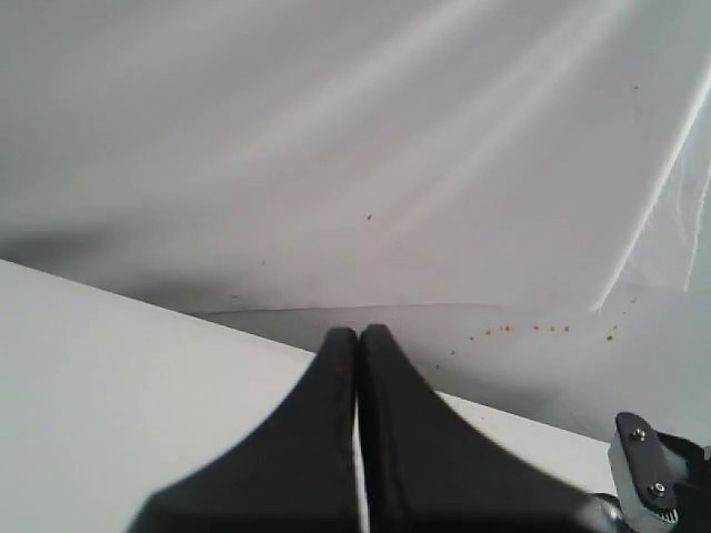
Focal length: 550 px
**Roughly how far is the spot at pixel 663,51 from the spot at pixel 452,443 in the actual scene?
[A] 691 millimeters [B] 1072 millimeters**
A

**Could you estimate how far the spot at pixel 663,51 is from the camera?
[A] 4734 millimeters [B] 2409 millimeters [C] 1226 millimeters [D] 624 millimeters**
D

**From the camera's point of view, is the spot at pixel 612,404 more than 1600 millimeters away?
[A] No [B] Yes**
A

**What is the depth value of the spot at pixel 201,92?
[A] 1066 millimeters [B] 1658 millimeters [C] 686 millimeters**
C

